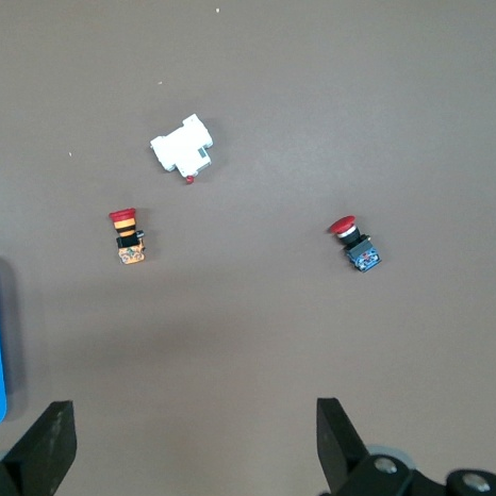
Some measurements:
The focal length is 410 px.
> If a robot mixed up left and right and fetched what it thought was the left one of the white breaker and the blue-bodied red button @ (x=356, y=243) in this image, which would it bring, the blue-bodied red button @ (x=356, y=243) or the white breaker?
the blue-bodied red button
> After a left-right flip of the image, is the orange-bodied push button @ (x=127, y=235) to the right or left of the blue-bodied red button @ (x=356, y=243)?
right
